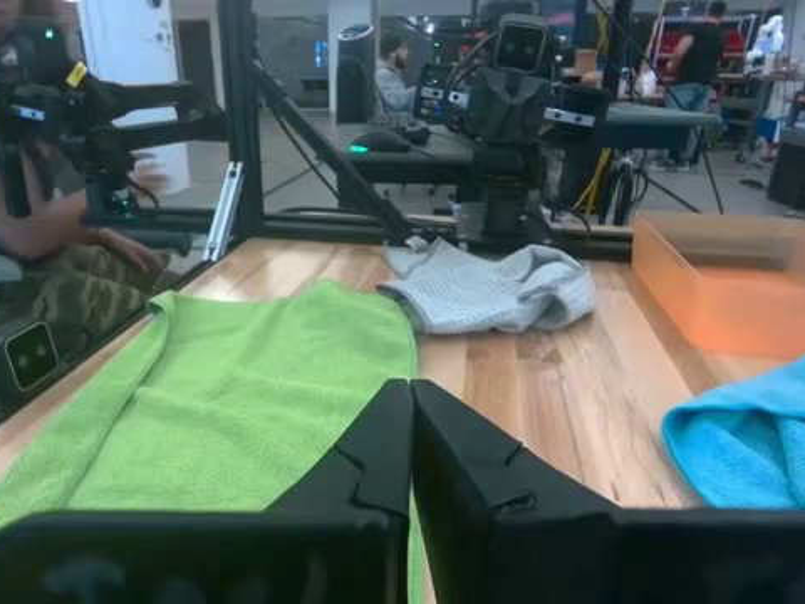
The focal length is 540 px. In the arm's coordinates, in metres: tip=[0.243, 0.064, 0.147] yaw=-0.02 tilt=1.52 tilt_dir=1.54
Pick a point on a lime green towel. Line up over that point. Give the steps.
Lime green towel: pixel (210, 413)
Where the gripper would land: below the picture
Error right in the picture ≈ -0.110 m
Error up in the picture ≈ 0.234 m
Picture right, in the arm's axes = (cos(yaw), sin(yaw)) = (cos(-0.02), sin(-0.02)) = (1.000, -0.020)
Picture up, in the arm's axes = (-sin(yaw), cos(yaw)) = (0.020, 1.000)
Move = error right * picture right + error up * picture up = -0.110 * (1.000, -0.020) + 0.234 * (0.020, 1.000) = (-0.105, 0.236) m
New position = tip + move = (0.243, 0.064) + (-0.105, 0.236) = (0.138, 0.300) m
Length of the move = sqrt((-0.105)^2 + 0.236^2) = 0.258 m
Lined up before moving (within 0.02 m)? 0.258 >= 0.02, so no
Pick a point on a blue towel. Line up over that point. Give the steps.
Blue towel: pixel (777, 442)
Where the gripper would land: below the picture
Error right in the picture ≈ 0.264 m
Error up in the picture ≈ 0.186 m
Picture right, in the arm's axes = (cos(yaw), sin(yaw)) = (cos(-0.02), sin(-0.02)) = (1.000, -0.020)
Picture up, in the arm's axes = (-sin(yaw), cos(yaw)) = (0.020, 1.000)
Move = error right * picture right + error up * picture up = 0.264 * (1.000, -0.020) + 0.186 * (0.020, 1.000) = (0.268, 0.181) m
New position = tip + move = (0.243, 0.064) + (0.268, 0.181) = (0.511, 0.245) m
Length of the move = sqrt(0.268^2 + 0.181^2) = 0.323 m
Lined up before moving (within 0.02 m)? 0.323 >= 0.02, so no
